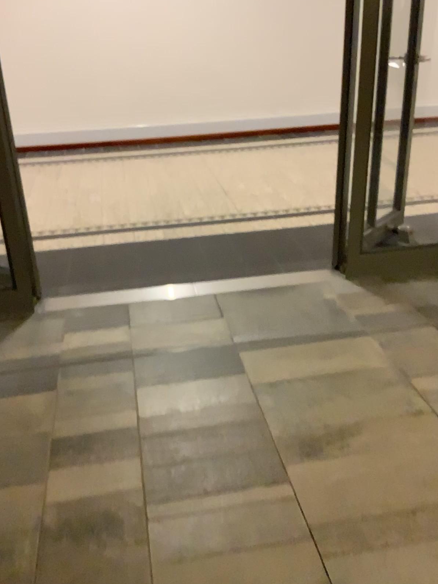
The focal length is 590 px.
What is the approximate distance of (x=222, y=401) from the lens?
7.43 ft

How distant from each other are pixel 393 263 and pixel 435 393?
3.63ft

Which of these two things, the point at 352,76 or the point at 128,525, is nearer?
the point at 128,525

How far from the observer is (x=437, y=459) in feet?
6.37

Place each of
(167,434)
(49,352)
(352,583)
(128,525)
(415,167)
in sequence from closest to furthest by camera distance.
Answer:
(352,583), (128,525), (167,434), (49,352), (415,167)

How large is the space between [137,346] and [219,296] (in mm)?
610

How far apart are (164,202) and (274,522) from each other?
3.16 m

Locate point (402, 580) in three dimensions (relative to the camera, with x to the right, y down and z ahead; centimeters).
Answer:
(47, 74, 155)

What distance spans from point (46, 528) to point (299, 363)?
1199mm

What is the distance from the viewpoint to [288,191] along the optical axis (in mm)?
4683

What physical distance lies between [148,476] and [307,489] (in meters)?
0.51

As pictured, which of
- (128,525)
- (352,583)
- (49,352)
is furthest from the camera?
(49,352)

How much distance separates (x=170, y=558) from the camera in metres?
1.63

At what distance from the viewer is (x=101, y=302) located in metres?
3.06

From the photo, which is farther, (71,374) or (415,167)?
(415,167)

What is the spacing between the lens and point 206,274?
3338 millimetres

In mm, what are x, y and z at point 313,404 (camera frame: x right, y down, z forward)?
(355, 421, 2233)

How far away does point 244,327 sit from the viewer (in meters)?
2.79

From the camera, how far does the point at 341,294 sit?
9.96ft

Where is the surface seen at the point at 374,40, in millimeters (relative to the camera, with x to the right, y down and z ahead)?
(734, -1188, 2767)

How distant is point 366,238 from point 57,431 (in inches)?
83.3

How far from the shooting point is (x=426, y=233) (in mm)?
3825

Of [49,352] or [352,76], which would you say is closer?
[49,352]
